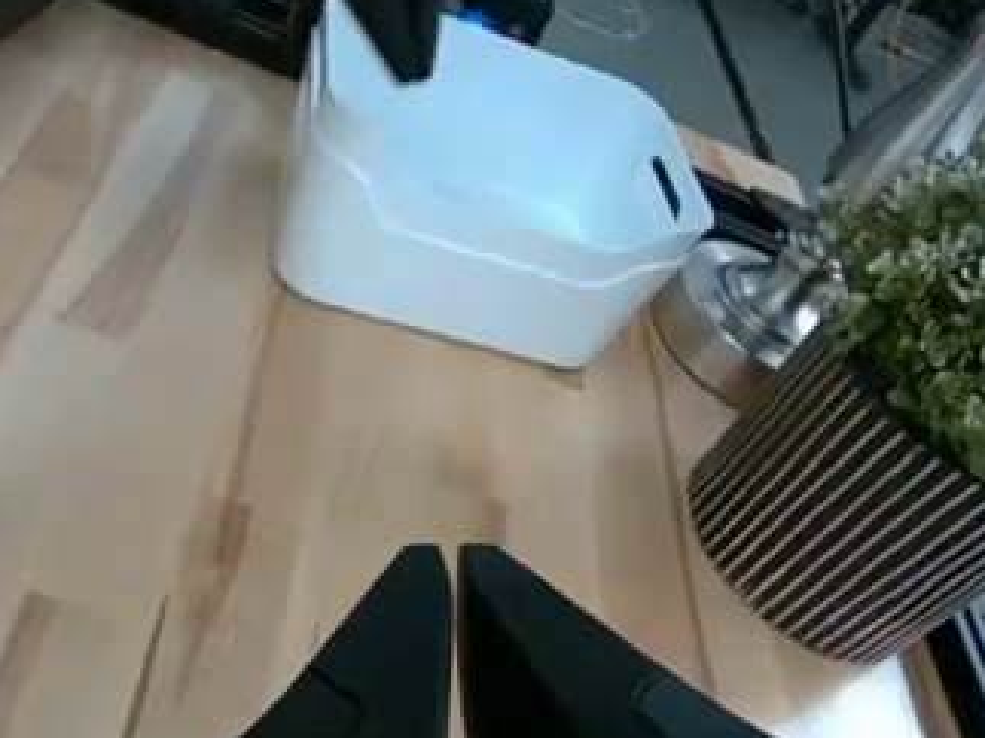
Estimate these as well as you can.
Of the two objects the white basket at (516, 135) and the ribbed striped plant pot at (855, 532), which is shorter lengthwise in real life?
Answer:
the ribbed striped plant pot
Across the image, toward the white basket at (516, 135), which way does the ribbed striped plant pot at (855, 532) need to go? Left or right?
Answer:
left
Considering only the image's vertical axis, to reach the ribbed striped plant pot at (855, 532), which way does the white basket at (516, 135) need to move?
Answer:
down
